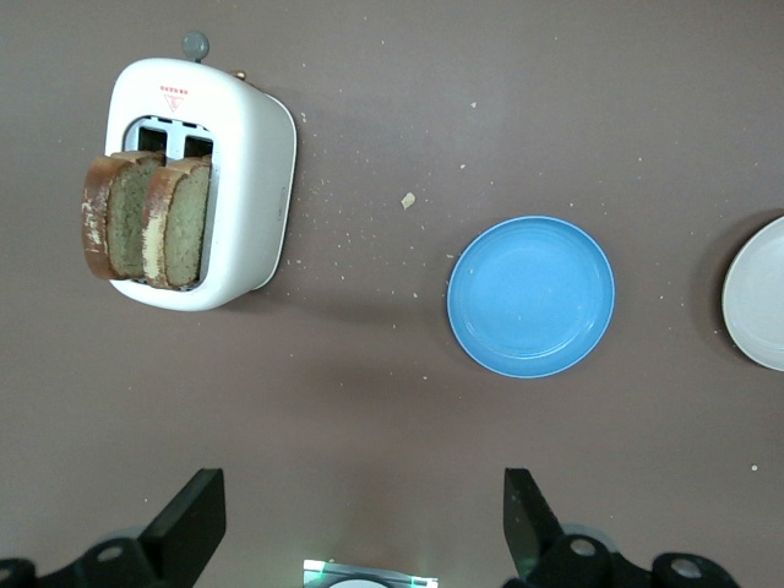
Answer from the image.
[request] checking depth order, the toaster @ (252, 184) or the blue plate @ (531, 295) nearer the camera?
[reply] The toaster
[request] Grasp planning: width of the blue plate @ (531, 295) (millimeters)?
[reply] 200 millimeters
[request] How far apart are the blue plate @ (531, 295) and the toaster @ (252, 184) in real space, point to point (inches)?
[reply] 13.7 inches
